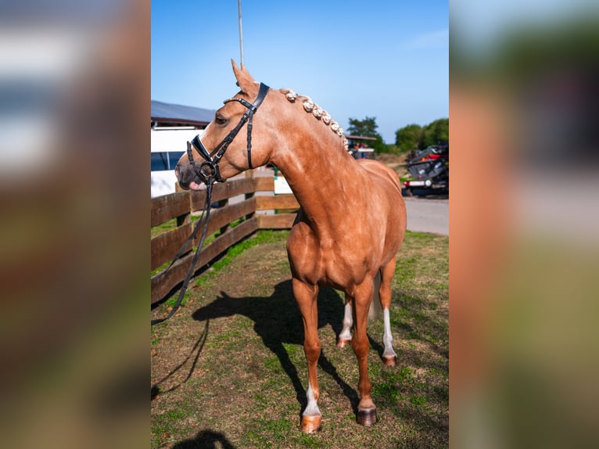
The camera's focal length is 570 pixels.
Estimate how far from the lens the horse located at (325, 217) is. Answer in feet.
approx. 8.2 ft
